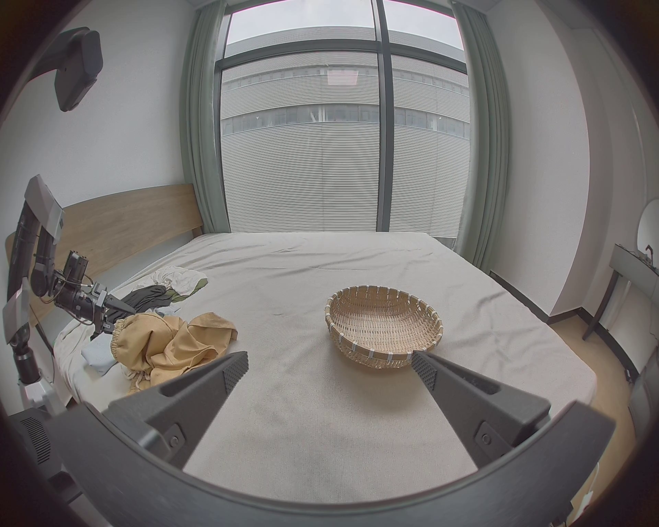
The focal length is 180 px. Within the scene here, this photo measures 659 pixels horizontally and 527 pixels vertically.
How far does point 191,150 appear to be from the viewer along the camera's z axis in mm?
1083

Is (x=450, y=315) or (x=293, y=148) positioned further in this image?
(x=293, y=148)

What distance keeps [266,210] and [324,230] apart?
0.534m

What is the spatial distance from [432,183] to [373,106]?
788 millimetres

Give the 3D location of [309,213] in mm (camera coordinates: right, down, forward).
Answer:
(-167, -428, 1469)

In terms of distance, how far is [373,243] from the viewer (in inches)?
44.01

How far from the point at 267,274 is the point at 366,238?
74.2cm

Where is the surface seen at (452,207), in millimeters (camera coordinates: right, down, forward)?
(1043, -487, 1294)

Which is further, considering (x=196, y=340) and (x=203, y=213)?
(x=203, y=213)

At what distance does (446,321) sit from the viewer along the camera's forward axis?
44.4 centimetres

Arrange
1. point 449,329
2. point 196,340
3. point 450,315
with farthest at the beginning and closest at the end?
point 450,315 → point 449,329 → point 196,340

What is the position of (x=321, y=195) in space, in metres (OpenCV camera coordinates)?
(-0.064, -0.567, 1.413)

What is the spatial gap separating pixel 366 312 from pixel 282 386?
302mm

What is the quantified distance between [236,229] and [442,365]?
5.751 feet

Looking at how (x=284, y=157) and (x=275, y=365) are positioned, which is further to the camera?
(x=284, y=157)

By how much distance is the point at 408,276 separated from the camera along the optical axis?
0.707 meters

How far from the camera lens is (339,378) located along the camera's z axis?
1.046 ft

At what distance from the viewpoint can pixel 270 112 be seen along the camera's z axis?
3.747 ft

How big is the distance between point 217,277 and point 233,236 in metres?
0.701

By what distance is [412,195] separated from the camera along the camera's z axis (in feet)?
4.236

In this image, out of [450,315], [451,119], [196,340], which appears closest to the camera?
[196,340]

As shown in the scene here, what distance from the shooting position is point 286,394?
0.953 feet

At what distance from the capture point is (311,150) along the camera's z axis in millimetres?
1272
